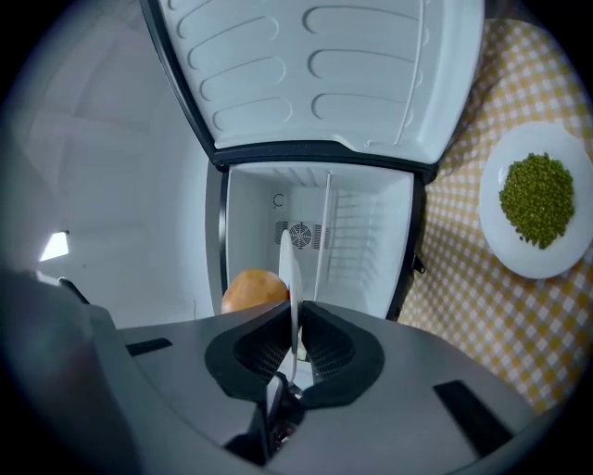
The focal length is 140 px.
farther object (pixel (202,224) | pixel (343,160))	pixel (202,224)
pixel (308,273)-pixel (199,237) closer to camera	pixel (308,273)
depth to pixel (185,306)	164 centimetres
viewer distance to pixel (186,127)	122 centimetres
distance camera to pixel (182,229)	140 centimetres
